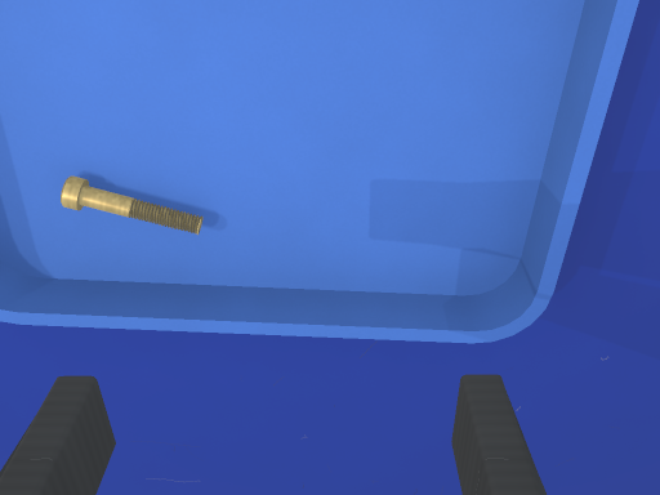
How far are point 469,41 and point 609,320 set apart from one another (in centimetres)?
10.9

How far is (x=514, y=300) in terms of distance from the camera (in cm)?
17.8

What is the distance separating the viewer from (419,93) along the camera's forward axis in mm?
156

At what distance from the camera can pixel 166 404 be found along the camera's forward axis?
0.732ft

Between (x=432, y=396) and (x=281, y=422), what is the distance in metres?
0.059

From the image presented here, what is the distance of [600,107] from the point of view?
13.9cm

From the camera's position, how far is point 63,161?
16.8 centimetres

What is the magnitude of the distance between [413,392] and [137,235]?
0.371 feet

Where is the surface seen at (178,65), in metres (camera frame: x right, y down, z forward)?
(-0.040, -0.048, 0.153)

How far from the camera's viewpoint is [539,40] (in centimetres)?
14.9

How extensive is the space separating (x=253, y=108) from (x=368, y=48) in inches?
1.36

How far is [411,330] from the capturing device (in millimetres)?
175

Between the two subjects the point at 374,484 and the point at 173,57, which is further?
the point at 374,484

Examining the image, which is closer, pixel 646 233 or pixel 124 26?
pixel 124 26

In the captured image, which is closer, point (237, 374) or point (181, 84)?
point (181, 84)

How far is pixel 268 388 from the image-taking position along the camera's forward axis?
21.8 cm

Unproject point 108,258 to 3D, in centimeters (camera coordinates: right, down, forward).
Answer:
(-7.0, 0.3, 18.5)
